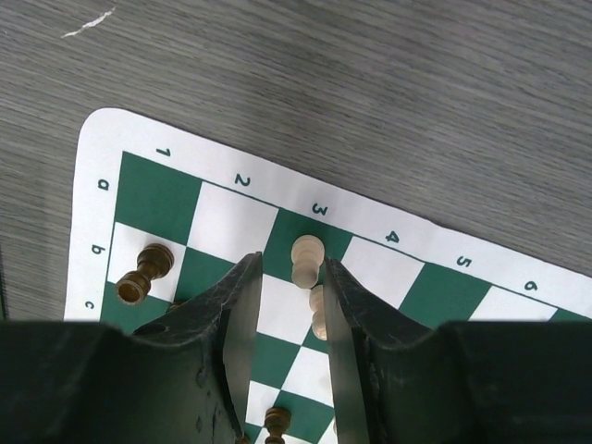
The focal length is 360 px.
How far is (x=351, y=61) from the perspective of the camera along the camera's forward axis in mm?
141

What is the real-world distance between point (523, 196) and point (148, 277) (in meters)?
0.171

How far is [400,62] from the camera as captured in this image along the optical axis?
14.0 centimetres

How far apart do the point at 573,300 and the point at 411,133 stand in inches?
4.69

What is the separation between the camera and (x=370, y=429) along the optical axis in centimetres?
6.7

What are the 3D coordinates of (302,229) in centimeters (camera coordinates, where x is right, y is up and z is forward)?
(0.2, -0.4, 17.1)

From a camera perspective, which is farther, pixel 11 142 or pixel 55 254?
pixel 55 254

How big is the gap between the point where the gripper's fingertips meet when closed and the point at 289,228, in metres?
0.026

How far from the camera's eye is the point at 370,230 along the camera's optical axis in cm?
16.8

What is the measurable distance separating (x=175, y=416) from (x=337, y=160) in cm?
12.2

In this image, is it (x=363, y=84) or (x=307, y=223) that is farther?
(x=307, y=223)

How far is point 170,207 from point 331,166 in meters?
0.078

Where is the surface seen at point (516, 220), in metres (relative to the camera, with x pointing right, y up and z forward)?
(0.099, 0.000, 0.163)

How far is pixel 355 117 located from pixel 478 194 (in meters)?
0.065

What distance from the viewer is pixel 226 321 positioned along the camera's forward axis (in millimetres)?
81

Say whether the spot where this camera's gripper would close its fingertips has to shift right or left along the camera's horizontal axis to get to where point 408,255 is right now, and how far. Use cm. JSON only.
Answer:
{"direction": "right", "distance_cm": 5.6}

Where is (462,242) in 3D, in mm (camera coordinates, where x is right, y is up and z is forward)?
(77, -10, 168)

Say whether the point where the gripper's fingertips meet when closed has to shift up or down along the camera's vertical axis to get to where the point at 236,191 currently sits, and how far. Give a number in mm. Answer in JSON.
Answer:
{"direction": "up", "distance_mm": 32}

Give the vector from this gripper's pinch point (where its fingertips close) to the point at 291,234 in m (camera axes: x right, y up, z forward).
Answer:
(0.000, 0.012, 0.023)

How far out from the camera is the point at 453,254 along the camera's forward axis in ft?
0.560

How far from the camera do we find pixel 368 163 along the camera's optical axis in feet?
0.515

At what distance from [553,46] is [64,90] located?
19.6cm

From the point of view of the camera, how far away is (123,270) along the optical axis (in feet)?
0.614

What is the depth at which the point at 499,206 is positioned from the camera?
0.161 meters

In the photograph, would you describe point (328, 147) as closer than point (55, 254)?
Yes
